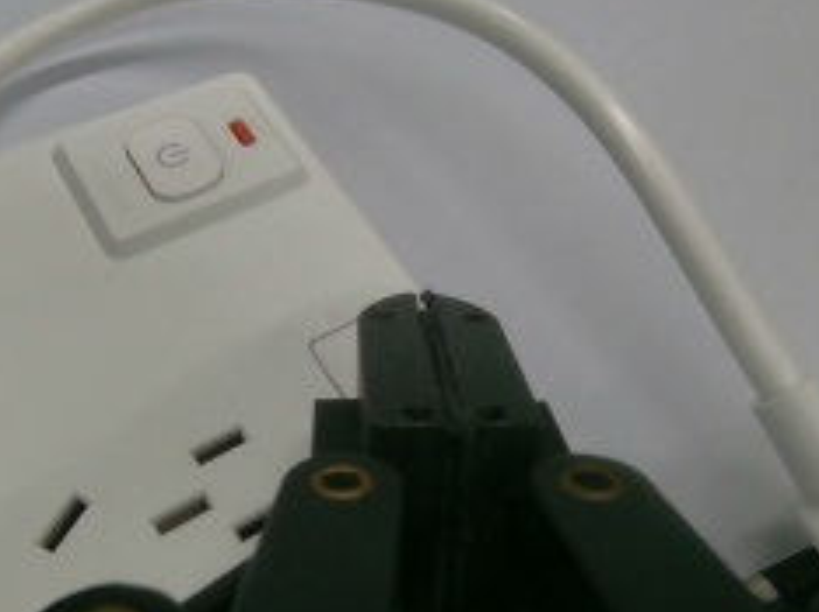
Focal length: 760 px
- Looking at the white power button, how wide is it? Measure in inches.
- I'd estimate 0.5 inches.
